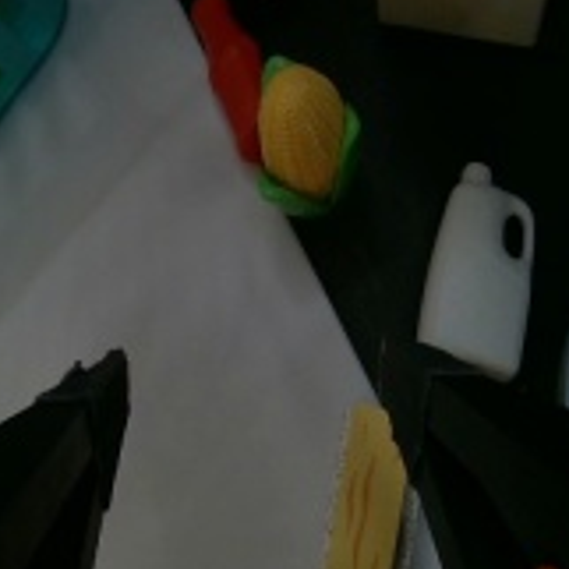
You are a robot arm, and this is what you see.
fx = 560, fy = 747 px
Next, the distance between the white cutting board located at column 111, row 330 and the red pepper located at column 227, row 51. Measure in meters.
Straight line: 0.134 m.
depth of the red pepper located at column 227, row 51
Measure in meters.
About 0.295 m.
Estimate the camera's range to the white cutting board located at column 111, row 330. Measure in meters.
Somewhere near 0.315 m.
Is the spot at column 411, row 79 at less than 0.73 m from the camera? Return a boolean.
true
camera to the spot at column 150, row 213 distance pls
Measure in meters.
It's roughly 0.322 m from the lens.
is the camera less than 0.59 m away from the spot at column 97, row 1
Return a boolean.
true
